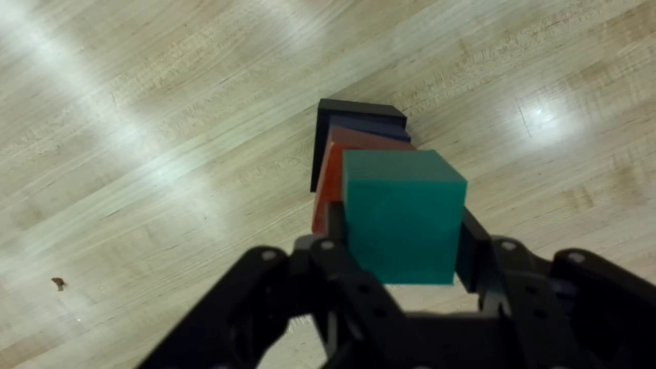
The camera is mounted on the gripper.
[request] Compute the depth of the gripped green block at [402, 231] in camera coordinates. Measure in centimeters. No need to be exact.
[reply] 15
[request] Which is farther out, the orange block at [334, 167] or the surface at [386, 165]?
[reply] orange block at [334, 167]
